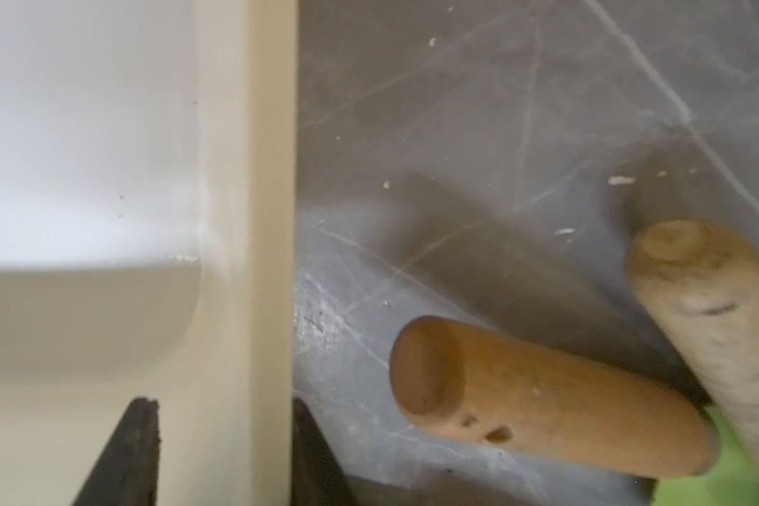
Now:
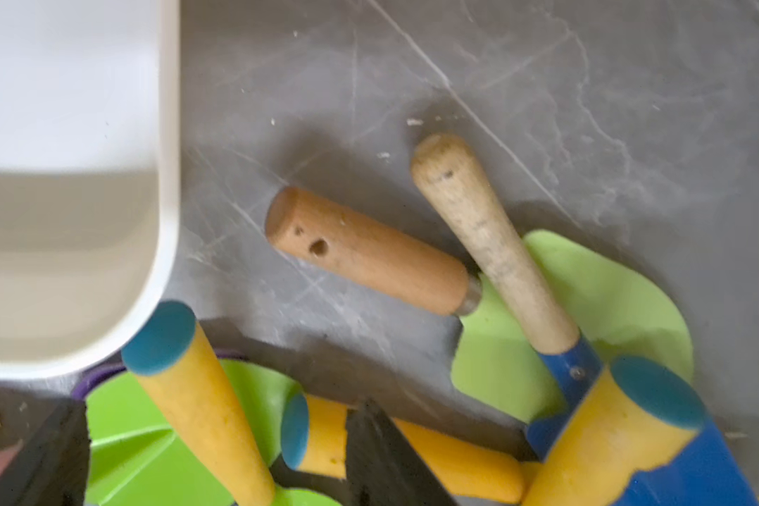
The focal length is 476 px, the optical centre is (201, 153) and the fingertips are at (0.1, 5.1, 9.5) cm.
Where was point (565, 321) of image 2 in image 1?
out of view
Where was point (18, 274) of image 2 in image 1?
[7, 421]
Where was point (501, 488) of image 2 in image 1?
out of view
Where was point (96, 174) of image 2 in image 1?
[115, 270]
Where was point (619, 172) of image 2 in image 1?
out of view
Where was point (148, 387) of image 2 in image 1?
out of view
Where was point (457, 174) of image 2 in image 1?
[743, 307]
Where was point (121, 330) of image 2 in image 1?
out of view
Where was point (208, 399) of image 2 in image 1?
out of view
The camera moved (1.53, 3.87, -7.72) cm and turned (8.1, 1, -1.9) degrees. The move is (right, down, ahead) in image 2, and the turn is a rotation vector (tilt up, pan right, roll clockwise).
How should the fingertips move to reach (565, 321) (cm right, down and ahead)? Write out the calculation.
In image 1: out of view, so can't triangulate
Estimated depth ~ 18.4 cm
Right of the camera ~ 14.1 cm
Down from the camera ~ 6.1 cm
Offset = (right, down, depth) - fingertips = (14.1, 6.1, 18.4) - (0.1, 5.1, 9.5) = (14.0, 1.0, 8.9) cm
If I closed now, would that point be between the fingertips? no
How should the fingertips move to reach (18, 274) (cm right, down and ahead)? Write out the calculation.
In image 1: (7, 421)
Lens distortion: small
Corrected for the turn = (7, 421) rotated by (-8.1, -1, 1.9) degrees = (-33, 513)
Disparity in y = 513 - 274 = 239 px
Pixels from centre = 513 - 153 = 360 px
Depth = (focal length * move down - pixels from centre * move ahead) / disparity = (476 * 3.87 - 360 * (-7.72)) / 239 = (1842.12 - (-2779.2)) / 239 = 4621.32 / 239 = 19.3 cm
Right of the camera ~ -7.5 cm
Down from the camera ~ 4.6 cm
Offset = (right, down, depth) - fingertips = (-7.5, 4.6, 19.3) - (0.1, 5.1, 9.5) = (-7.6, -0.5, 9.8) cm
If I closed now, would that point be between the fingertips? no
